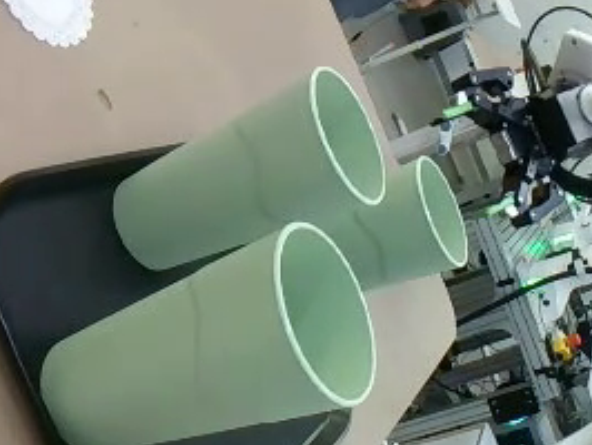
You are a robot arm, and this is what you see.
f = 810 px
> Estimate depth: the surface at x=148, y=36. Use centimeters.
57.4
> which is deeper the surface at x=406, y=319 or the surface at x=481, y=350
surface at x=481, y=350
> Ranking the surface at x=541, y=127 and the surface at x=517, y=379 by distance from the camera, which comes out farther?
surface at x=517, y=379
